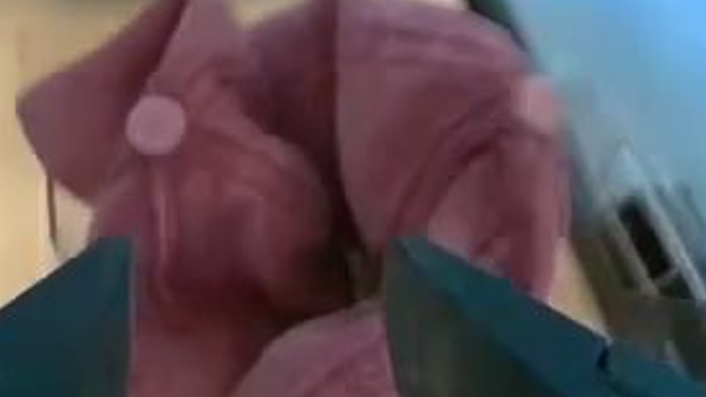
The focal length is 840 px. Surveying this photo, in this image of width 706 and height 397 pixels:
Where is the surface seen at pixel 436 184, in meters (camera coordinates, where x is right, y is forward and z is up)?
(0.023, 0.254, 0.005)

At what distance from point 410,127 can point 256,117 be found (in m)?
0.048

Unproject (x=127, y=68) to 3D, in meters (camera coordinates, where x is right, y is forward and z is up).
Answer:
(-0.076, 0.272, 0.044)

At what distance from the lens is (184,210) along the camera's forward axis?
23.9 cm

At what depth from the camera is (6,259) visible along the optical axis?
383mm

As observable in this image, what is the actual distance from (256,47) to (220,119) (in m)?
0.039

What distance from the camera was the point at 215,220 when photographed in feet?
0.800

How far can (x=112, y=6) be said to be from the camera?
46.4 cm

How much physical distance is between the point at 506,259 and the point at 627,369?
0.560 feet

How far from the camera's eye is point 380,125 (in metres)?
0.259

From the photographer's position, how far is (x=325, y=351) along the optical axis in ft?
0.796

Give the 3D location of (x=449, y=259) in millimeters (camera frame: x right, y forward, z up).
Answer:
(11, 103, -7)

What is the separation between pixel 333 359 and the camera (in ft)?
0.795

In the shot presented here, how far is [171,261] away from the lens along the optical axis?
0.240 m

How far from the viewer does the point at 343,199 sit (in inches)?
10.66
